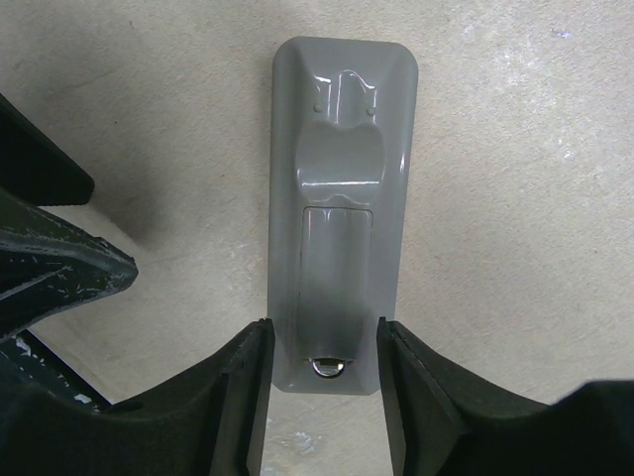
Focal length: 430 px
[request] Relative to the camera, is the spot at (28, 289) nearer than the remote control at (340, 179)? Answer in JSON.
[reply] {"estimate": true}
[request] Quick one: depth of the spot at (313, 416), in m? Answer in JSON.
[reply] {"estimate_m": 0.193}
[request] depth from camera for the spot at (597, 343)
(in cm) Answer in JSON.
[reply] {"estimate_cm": 18.2}
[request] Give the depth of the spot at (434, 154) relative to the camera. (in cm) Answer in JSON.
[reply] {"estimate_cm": 16.4}
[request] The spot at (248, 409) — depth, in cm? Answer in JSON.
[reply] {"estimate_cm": 11.2}
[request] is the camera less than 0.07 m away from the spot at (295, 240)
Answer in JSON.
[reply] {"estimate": false}
